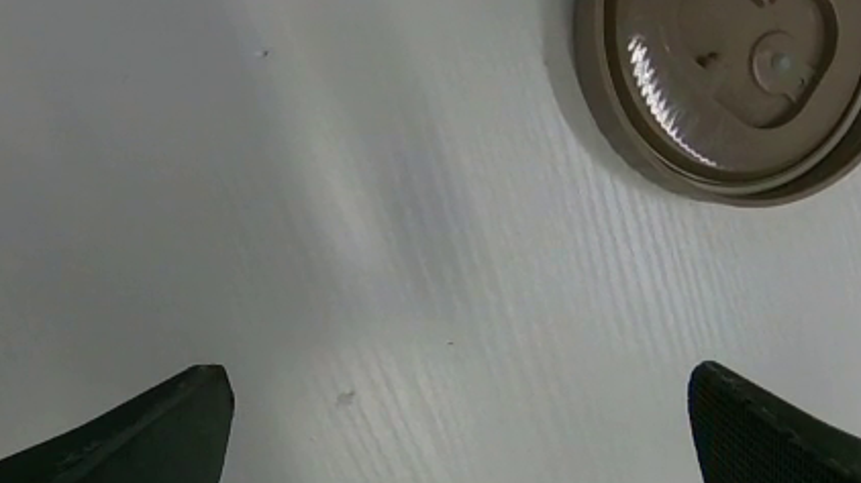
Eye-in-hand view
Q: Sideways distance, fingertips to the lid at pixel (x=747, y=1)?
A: Right: 9.6 centimetres
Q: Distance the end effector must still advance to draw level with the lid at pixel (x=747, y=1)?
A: 15.7 centimetres
